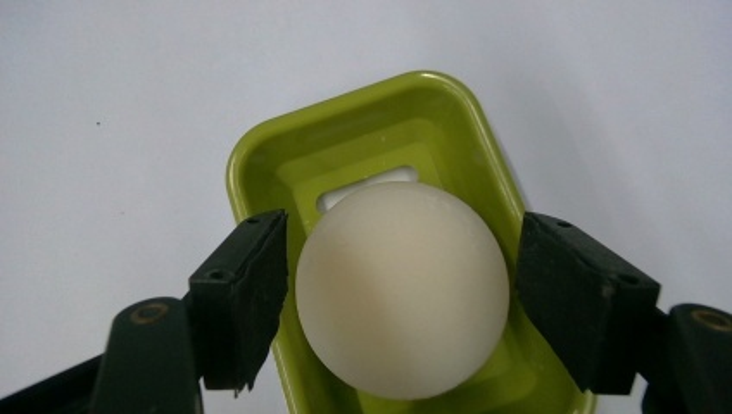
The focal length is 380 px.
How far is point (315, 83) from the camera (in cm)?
17.2
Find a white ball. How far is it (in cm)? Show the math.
Pixel: (401, 301)
Endpoints: (300, 323), (502, 251)
Span in the image = sqrt((502 - 300)^2 + (323 - 251)^2) = 214 px
Actual span: about 6.4 cm
Depth = focal length * actual span / span in the image = 380 * 6.4 / 214 = 11.4 cm
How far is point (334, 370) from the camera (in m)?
0.11
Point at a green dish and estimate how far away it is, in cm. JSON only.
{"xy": [259, 163], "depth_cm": 13.4}
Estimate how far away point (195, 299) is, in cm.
6.5
